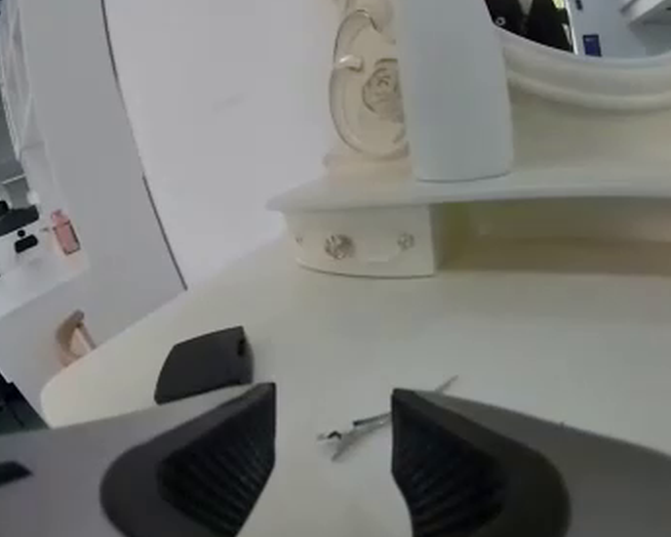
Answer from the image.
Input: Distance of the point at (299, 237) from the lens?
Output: About 32.9 centimetres
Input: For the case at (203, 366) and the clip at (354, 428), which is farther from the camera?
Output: The case
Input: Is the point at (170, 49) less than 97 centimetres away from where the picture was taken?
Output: Yep
